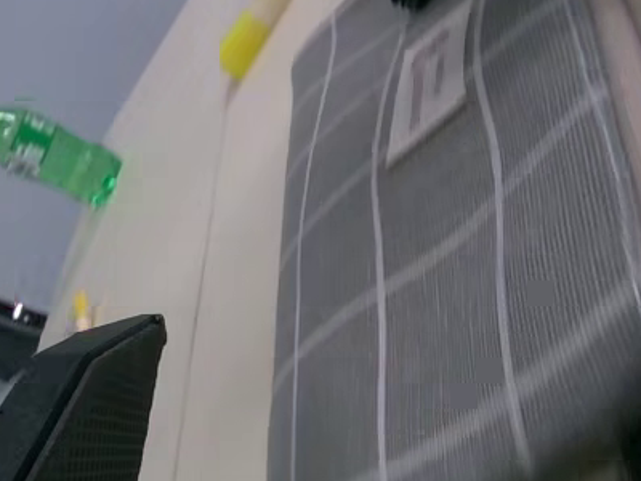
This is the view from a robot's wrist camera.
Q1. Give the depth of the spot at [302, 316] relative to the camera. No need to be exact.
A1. 6 in.

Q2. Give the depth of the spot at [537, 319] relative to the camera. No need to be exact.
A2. 3 in.

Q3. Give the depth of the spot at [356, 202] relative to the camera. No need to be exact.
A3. 6 in.

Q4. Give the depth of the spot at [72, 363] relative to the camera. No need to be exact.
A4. 3 in.

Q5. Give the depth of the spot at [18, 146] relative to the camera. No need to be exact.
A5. 24 in.

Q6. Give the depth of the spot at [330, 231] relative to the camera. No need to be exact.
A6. 6 in.

